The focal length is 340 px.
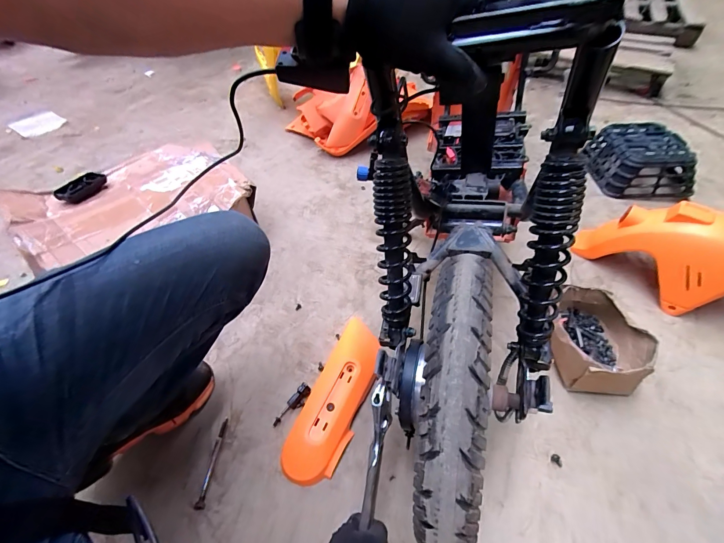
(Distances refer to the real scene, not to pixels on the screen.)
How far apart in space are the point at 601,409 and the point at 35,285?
0.893m

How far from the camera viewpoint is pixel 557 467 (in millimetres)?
586

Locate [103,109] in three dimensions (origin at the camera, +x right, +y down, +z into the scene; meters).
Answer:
(-1.308, -0.821, 1.713)

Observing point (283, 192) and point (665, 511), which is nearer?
point (665, 511)

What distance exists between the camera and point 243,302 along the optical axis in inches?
18.26

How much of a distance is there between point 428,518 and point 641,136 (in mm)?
1352

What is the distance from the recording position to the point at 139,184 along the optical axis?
80.1 centimetres

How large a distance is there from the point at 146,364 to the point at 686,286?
1051 millimetres

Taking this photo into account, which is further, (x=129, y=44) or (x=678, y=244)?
(x=678, y=244)

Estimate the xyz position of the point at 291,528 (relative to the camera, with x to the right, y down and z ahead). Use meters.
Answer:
(-0.113, 0.411, 0.541)

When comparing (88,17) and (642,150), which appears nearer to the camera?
(88,17)

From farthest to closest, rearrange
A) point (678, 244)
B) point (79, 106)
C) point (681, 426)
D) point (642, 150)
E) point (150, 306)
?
point (79, 106) > point (642, 150) > point (678, 244) > point (681, 426) > point (150, 306)

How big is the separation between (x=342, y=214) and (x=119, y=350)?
0.760 meters

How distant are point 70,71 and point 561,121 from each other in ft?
7.956

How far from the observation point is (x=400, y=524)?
21.05 inches

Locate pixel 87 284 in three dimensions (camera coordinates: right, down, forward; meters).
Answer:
(-0.298, 0.014, 0.366)

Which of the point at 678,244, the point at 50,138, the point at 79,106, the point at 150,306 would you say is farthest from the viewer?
the point at 79,106

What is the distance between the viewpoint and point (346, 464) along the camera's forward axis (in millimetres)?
587

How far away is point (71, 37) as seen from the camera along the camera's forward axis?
23.5 cm

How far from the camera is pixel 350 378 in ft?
2.127

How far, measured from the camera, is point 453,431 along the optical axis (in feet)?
0.979

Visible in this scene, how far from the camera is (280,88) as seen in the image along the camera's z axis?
1.572m

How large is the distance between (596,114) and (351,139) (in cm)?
106.9
